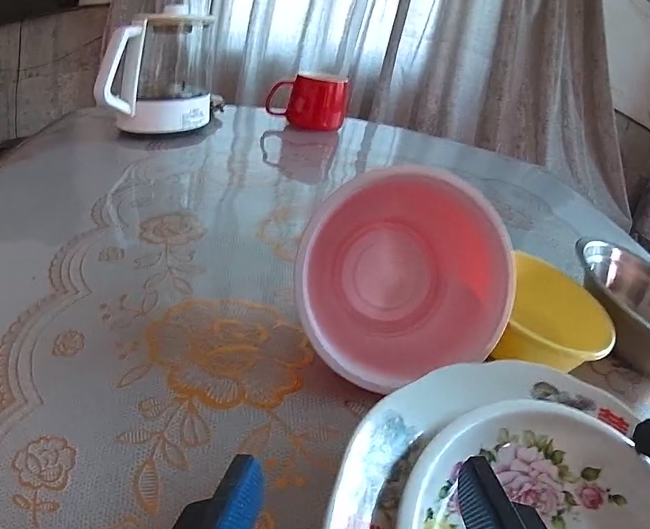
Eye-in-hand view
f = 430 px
A straight line from the surface at x=363, y=370 to the surface at x=233, y=24 would be 1.714 meters long.
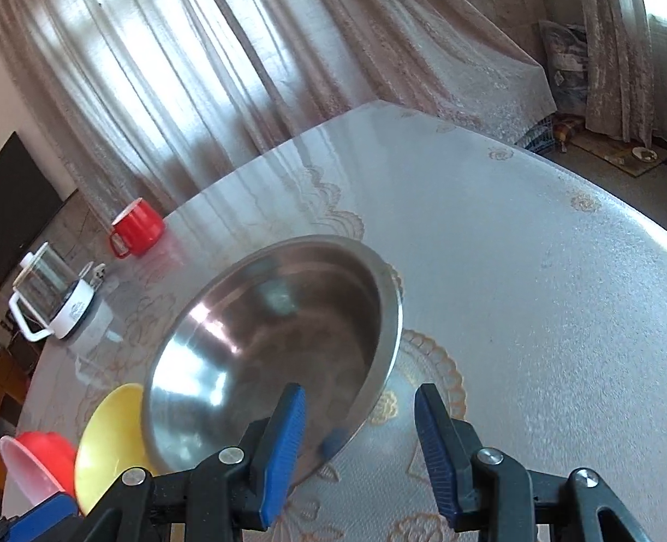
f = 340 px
A straight line from the surface at x=475, y=475 to the surface at x=445, y=530 would be 0.083 meters long.
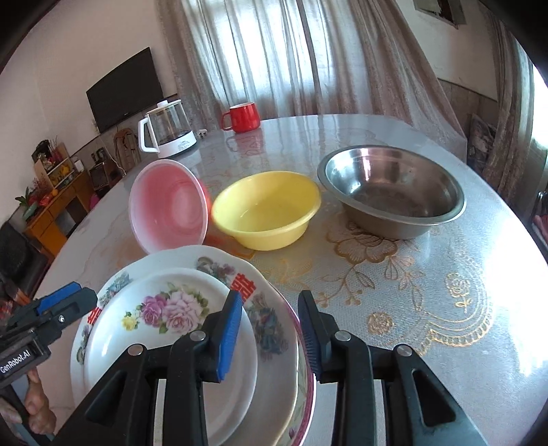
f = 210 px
A straight line from the surface at x=159, y=330 to the surface at x=375, y=120 would be 0.734 meters long.
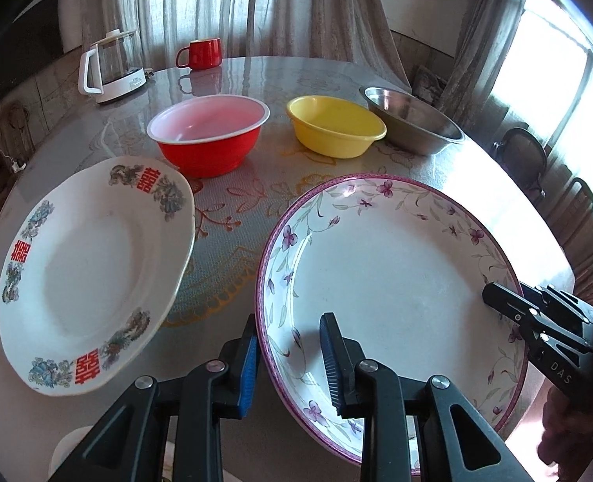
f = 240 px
A straight line from the surface at x=257, y=149 to the surface at x=86, y=284 would be 0.214 meters long.
